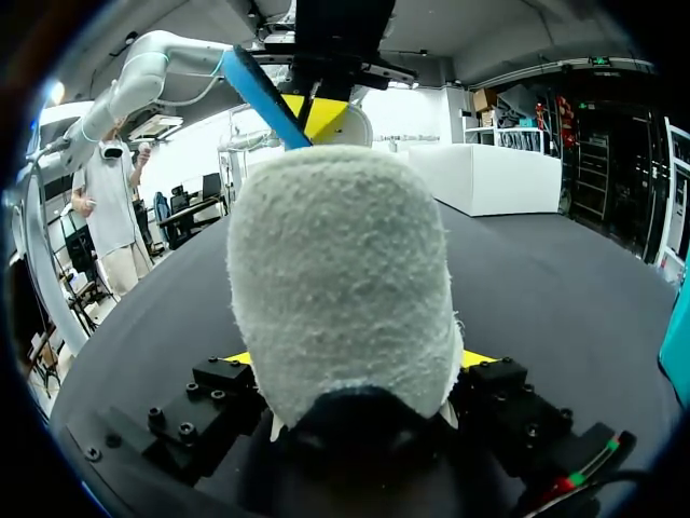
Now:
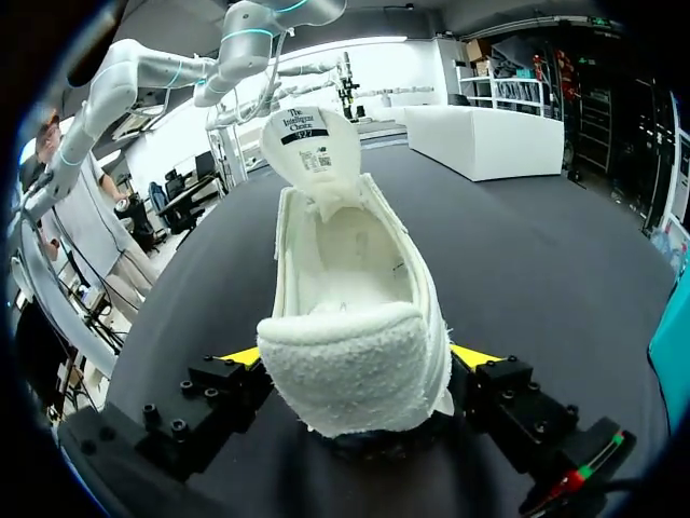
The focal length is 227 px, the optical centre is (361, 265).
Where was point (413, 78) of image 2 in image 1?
[420, 126]
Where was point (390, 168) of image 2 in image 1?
hidden
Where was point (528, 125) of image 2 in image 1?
[528, 161]
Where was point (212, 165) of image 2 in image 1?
[219, 188]
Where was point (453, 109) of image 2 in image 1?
[455, 146]
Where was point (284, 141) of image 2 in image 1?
moved
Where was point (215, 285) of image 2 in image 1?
[199, 287]
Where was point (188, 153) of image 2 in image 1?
[196, 173]
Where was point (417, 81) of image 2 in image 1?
[424, 129]
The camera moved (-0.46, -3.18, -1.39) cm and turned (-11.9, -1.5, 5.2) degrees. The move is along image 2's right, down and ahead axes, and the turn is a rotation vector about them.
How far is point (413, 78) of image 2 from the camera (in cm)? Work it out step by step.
In image 1: (420, 126)
Lens distortion: too large to triangulate
Depth by eye ≈ 321.8 cm
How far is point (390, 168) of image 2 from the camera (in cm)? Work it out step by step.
In image 1: hidden, so can't triangulate
Depth by eye ≈ 50.1 cm
